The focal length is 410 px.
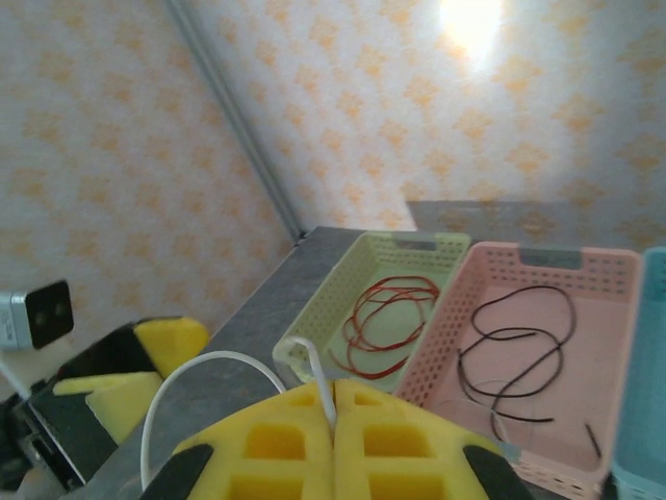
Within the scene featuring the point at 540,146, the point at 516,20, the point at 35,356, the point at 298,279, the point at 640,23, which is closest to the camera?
the point at 35,356

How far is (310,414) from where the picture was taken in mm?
74

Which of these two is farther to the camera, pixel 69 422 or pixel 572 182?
pixel 572 182

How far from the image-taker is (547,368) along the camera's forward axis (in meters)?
0.501

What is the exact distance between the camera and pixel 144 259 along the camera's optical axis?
0.777 meters

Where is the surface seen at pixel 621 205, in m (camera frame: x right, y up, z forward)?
(0.401, 0.058, 0.568)

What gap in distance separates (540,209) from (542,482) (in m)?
0.400

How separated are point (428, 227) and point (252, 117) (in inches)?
17.71

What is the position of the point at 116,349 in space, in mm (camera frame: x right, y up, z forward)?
(-181, -84, 330)

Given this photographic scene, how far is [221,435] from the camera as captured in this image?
2.61 inches

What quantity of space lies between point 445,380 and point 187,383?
0.465 m

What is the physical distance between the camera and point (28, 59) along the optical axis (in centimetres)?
61.5

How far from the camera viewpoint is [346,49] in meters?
0.655

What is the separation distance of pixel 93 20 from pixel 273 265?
1.976ft

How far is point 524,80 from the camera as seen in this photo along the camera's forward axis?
0.535 metres

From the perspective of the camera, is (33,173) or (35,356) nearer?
(35,356)

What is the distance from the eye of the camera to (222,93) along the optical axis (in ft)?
2.770
